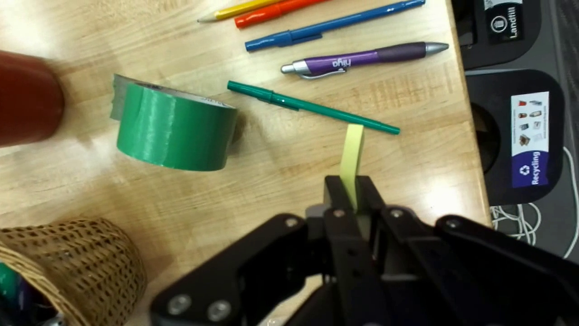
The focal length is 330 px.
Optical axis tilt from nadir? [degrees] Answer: About 11 deg.
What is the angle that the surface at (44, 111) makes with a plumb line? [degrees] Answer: About 2 deg.
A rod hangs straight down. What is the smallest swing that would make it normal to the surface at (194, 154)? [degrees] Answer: About 39 deg.
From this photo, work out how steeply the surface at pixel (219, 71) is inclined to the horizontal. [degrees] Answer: About 0 deg.
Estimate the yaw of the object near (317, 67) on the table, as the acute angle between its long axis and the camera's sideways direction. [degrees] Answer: About 8 deg.
